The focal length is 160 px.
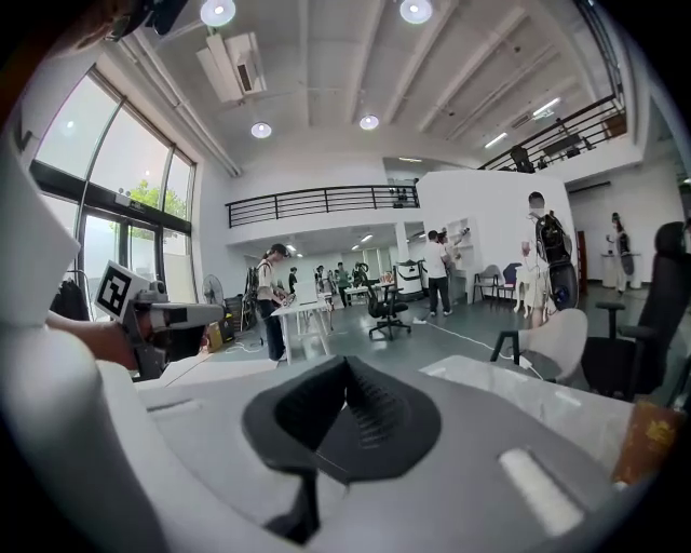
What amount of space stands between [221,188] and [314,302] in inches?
194.05

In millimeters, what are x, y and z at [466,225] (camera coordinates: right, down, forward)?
(2779, -1148, 3170)

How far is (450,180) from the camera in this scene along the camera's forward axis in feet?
11.278

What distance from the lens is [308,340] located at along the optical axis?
268.1 cm

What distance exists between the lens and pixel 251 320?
12.529 ft

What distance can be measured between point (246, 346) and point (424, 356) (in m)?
2.933

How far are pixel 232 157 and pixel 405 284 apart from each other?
691.7 centimetres

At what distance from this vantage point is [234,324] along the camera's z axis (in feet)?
11.316

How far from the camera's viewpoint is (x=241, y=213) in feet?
14.244

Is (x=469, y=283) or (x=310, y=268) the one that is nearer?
(x=469, y=283)

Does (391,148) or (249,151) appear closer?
(249,151)

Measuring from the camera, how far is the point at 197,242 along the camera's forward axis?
3.028 meters

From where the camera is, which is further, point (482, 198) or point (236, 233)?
point (236, 233)

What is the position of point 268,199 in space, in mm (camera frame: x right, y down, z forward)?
(-2393, -2327, 4469)

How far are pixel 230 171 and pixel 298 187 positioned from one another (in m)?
2.364

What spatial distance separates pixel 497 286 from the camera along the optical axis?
2.488 m

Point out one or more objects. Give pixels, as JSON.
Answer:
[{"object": "light slab", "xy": [540, 394]}]

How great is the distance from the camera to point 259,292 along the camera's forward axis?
6.396ft
